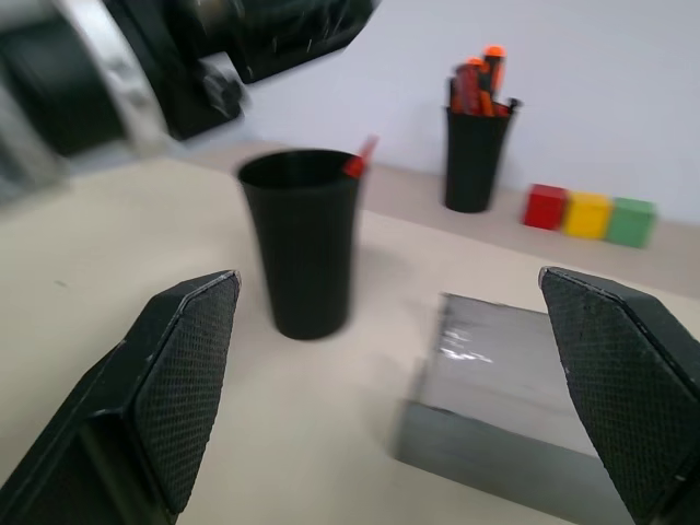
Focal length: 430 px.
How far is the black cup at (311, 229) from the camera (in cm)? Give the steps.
Actual size ~ 12.7 cm
Edge pixels: (292, 151), (336, 331)
Size in pixels = sqrt((336 - 292)**2 + (331 - 151)**2) = 185 px
Distance = focal length * actual size / size in pixels = 430 * 12.7 / 185 = 29.5 cm
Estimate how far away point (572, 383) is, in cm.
8.9
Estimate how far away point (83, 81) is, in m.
0.132
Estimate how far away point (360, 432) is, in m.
0.230
